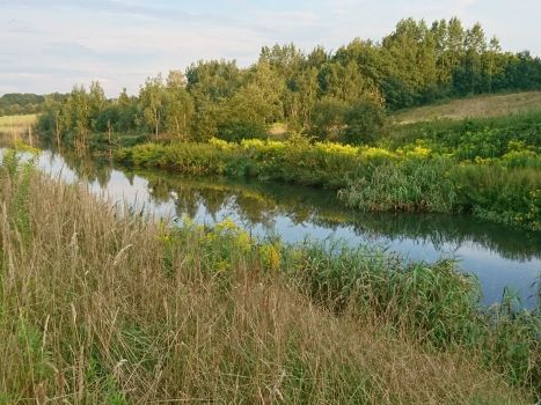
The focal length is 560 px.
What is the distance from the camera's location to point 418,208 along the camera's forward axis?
47.8ft

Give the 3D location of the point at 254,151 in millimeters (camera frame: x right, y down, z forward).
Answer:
(-737, -2389, 25942)

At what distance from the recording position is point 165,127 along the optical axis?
41.0 m

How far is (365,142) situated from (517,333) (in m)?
21.0

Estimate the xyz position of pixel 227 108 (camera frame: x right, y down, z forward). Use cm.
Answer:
(-253, -561, 3335)

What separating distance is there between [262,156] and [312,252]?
18.4 metres

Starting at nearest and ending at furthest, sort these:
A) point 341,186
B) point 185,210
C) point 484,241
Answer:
point 484,241 → point 185,210 → point 341,186

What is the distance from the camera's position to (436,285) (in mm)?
5670

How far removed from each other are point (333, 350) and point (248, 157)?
74.9 ft

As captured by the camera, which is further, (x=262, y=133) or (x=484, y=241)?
(x=262, y=133)

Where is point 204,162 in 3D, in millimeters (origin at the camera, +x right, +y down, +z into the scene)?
(-3194, -1945, 27341)

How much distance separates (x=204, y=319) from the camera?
3453mm

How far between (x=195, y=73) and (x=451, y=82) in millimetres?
25780

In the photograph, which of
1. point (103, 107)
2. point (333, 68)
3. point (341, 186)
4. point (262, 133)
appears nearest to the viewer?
point (341, 186)

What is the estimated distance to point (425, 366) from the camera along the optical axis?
130 inches

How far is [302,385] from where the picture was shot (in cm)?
315

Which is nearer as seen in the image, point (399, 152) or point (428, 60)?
point (399, 152)

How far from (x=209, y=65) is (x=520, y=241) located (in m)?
49.3

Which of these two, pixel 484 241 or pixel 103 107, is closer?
pixel 484 241

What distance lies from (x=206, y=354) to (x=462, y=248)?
8.43 m

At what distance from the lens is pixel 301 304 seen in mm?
4310

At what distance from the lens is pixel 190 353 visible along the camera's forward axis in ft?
9.71

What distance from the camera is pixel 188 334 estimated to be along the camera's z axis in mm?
3282
